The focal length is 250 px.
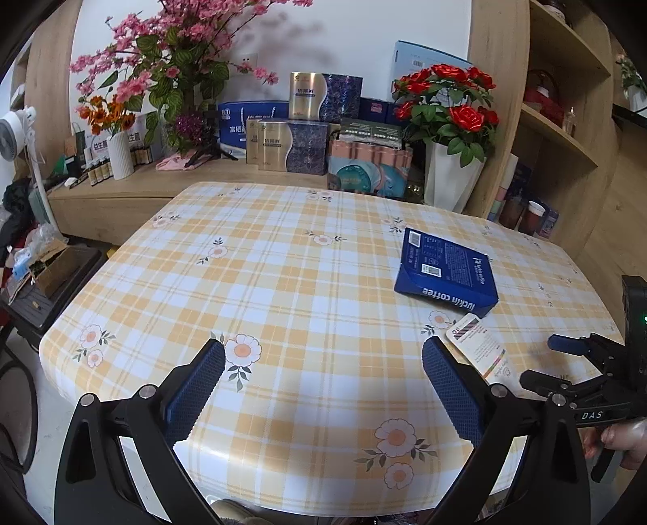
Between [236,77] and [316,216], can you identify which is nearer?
[316,216]

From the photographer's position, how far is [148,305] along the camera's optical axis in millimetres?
259

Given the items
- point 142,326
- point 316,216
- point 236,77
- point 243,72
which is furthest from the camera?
point 236,77

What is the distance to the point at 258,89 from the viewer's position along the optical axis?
0.74 meters

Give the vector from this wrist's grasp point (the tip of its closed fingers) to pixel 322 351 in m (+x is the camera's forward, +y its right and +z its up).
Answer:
(0.117, 0.001, -0.050)

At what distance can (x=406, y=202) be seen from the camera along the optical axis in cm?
61.6

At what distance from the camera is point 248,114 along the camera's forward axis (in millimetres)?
718

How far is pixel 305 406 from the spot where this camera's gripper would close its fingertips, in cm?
11.3

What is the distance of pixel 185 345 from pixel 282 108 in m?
0.78

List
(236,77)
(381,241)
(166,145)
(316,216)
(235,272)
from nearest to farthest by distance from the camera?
1. (235,272)
2. (381,241)
3. (316,216)
4. (236,77)
5. (166,145)

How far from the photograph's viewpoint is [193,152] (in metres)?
0.78

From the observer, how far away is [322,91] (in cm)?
59.4

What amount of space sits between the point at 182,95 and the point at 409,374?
1003 mm

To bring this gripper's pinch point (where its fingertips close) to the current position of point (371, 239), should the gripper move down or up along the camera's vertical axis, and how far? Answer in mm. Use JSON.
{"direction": "up", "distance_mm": 85}

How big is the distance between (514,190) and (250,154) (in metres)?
1.00

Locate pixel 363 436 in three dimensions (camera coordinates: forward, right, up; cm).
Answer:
(17.9, 3.7, -14.6)

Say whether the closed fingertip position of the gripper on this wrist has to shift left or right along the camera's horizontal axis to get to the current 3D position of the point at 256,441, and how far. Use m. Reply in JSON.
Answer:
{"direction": "left", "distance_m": 0.054}

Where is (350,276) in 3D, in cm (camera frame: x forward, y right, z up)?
(34.1, 3.9, -1.1)

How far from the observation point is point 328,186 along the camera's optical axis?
0.61 m

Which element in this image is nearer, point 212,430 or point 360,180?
point 212,430

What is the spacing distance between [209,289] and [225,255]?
0.240 ft

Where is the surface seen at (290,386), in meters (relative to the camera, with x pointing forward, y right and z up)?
(0.213, -0.029, -0.110)

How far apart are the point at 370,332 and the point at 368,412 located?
0.10m

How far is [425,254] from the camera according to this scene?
0.33 m

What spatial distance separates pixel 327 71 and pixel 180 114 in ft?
1.81

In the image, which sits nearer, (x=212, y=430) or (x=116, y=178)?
(x=212, y=430)

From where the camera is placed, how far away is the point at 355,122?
25.27 inches
